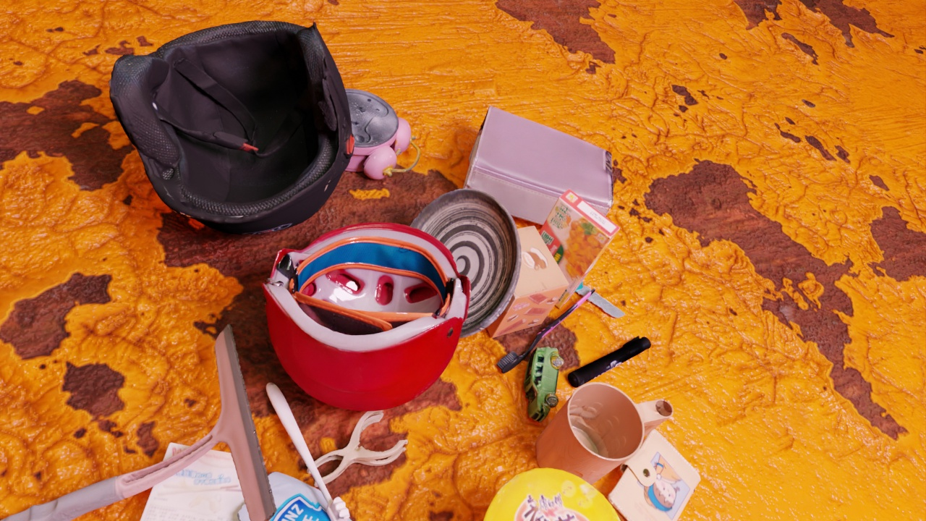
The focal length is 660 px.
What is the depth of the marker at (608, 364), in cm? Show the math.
Edge pixels: (569, 382), (648, 339)
Real size across the view ≈ 11.3 cm
Apparent size = √((648 - 569)² + (382 - 339)²) = 90 px
Depth = focal length · real size / apparent size = 660 · 11.3 / 90 = 82.9 cm
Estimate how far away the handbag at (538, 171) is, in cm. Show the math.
Edge pixels: (471, 151), (612, 203)
Real size across the view ≈ 21.3 cm
Apparent size = √((612 - 471)² + (203 - 151)²) = 150 px
Depth = focal length · real size / apparent size = 660 · 21.3 / 150 = 93.7 cm
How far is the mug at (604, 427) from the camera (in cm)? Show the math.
Edge pixels: (537, 463), (672, 406)
Real size across the view ≈ 15.8 cm
Apparent size = √((672 - 537)² + (463 - 406)²) = 147 px
Depth = focal length · real size / apparent size = 660 · 15.8 / 147 = 70.9 cm
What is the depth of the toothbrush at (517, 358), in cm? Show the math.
Edge pixels: (498, 367), (595, 292)
Real size across the view ≈ 15.5 cm
Apparent size = √((595 - 498)² + (367 - 292)²) = 123 px
Depth = focal length · real size / apparent size = 660 · 15.5 / 123 = 83.2 cm
